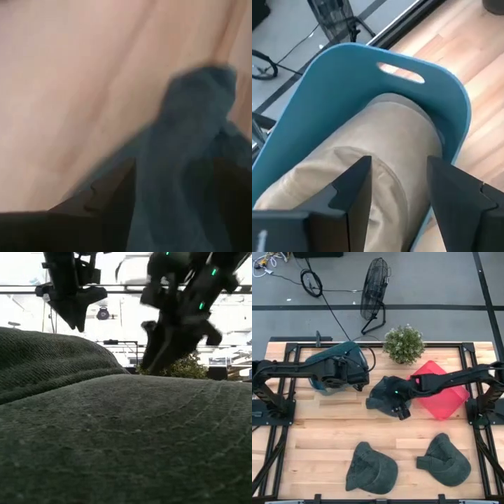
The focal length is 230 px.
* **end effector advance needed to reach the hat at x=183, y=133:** 4.0 centimetres.
